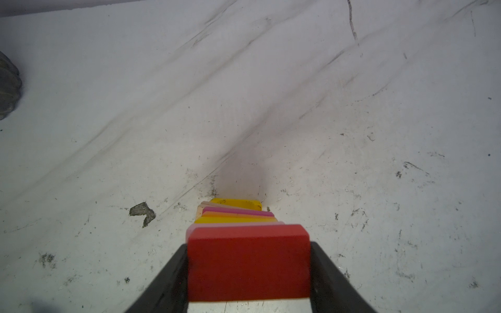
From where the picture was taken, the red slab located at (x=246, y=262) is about 82 millimeters away.
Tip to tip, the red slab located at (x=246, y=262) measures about 57 millimeters.
